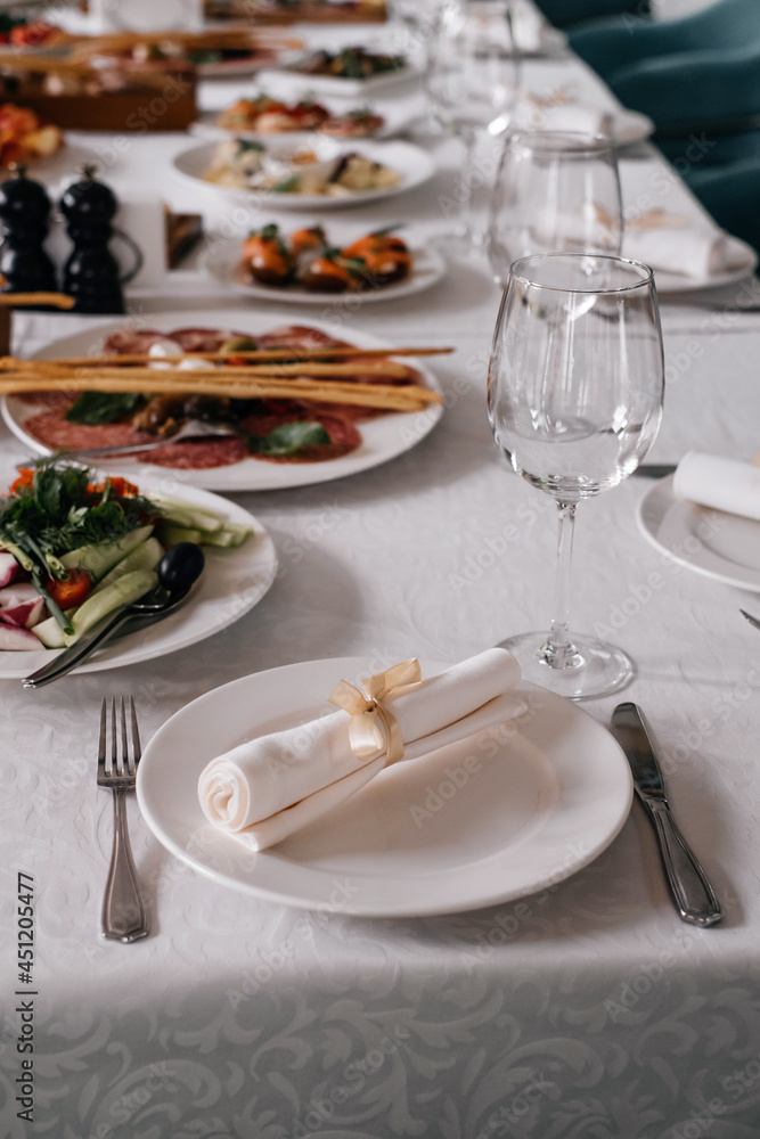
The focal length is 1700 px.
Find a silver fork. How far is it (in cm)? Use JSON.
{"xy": [121, 855], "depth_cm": 75.1}
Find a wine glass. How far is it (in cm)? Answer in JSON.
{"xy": [573, 418], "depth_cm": 83.0}
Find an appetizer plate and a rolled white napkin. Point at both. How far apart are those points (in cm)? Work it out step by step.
Appetizer plate: at (380, 825), depth ≈ 75.4 cm
Rolled white napkin: at (328, 760), depth ≈ 74.4 cm
Gap in the image plane ≈ 3.7 cm
Depth gap = 75.4 − 74.4 = 1.0 cm
Distance = √(gap in the image plane² + depth gap²) = √(3.7² + 1.0²) = 3.8 cm
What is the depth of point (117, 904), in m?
0.728
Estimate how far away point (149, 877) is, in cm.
74.6
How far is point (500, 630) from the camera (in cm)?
94.6
